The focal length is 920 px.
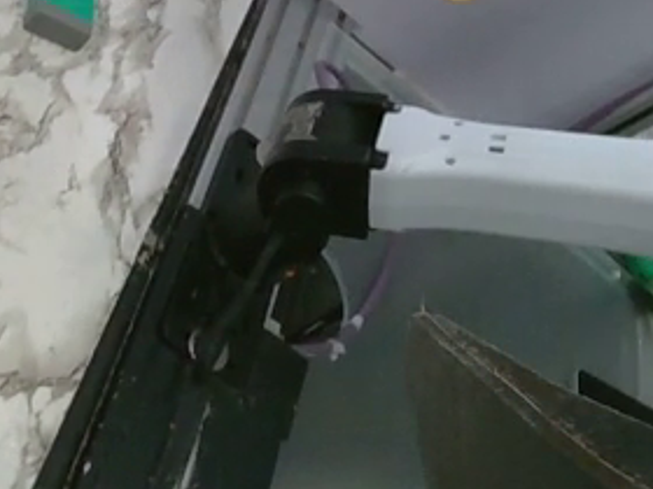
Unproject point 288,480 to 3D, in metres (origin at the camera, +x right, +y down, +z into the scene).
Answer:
(-0.026, 0.152, 0.596)

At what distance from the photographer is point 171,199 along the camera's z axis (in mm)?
628

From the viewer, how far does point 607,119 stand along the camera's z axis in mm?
860

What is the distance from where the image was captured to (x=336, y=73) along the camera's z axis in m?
0.821

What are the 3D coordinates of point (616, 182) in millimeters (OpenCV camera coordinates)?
(147, -32, 499)

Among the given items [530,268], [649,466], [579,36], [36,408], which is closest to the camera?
[649,466]

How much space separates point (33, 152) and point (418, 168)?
0.238m

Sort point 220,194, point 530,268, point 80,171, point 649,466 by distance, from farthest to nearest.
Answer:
1. point 530,268
2. point 220,194
3. point 80,171
4. point 649,466

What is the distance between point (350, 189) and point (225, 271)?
0.126m

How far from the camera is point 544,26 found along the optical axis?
0.841m

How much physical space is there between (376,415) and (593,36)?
39.9cm

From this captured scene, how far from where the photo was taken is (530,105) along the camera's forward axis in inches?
35.74

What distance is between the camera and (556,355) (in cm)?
87.2

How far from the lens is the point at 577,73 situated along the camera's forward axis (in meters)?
0.873

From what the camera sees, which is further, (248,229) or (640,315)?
(640,315)

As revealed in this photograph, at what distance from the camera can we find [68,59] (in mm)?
612

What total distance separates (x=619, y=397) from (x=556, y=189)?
0.457 meters

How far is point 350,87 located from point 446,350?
713 millimetres

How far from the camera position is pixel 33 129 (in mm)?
566

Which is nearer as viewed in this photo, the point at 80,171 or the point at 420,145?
the point at 420,145

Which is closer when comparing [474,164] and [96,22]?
[474,164]

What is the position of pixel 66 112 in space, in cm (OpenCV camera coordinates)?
(-17.3, -8.8, 59.1)

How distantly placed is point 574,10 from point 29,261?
53.4 centimetres
